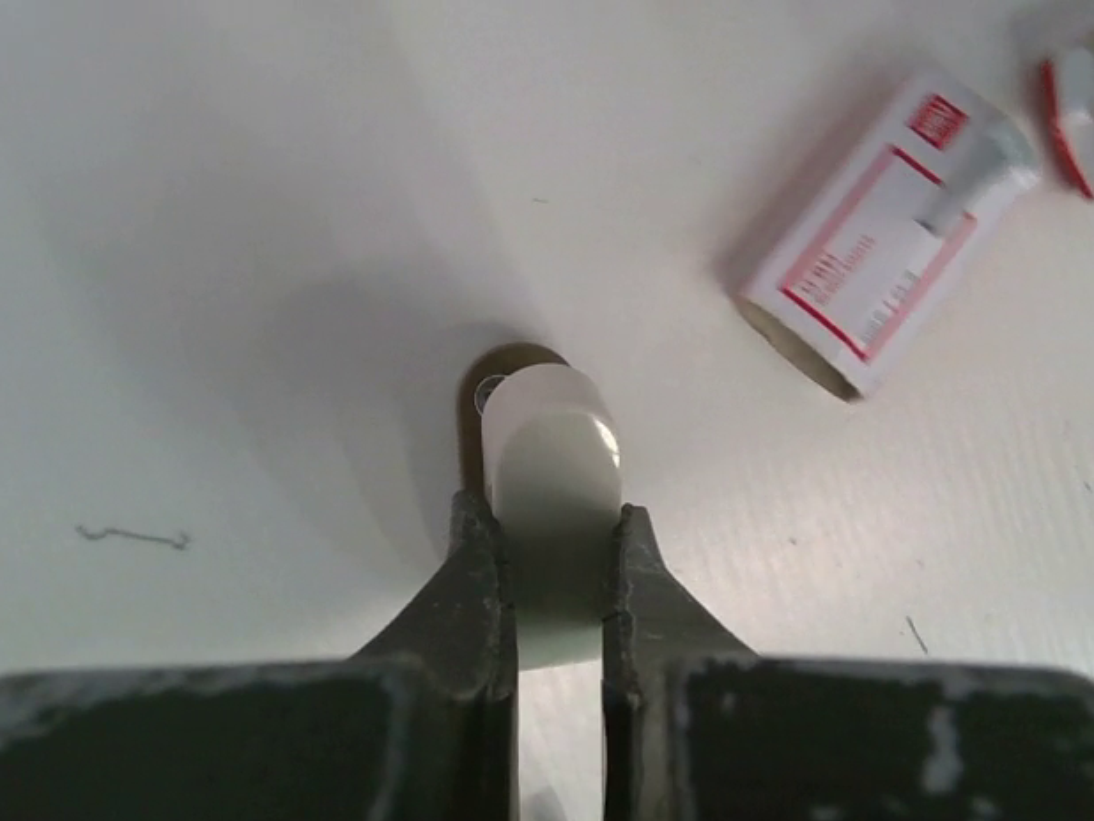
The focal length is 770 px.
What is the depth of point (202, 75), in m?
0.150
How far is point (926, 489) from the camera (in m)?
0.198
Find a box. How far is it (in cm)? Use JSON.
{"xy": [847, 287], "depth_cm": 16.7}
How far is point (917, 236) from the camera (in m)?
0.168
